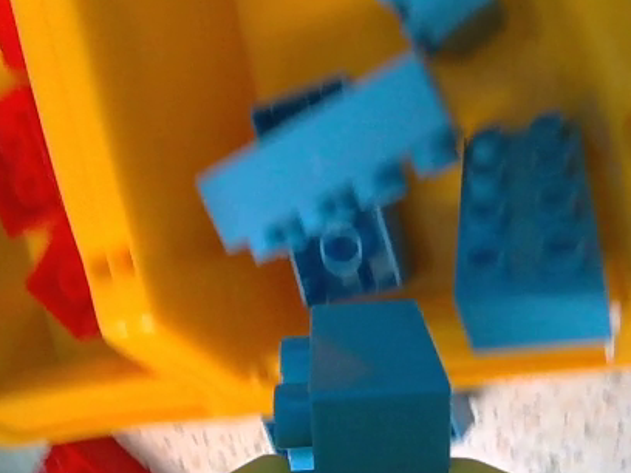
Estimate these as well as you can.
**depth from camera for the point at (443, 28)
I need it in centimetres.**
15 cm

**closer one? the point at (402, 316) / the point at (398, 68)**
the point at (402, 316)

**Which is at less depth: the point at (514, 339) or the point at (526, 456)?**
the point at (514, 339)

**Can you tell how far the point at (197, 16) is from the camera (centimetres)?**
19 cm

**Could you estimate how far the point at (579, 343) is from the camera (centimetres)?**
13 cm

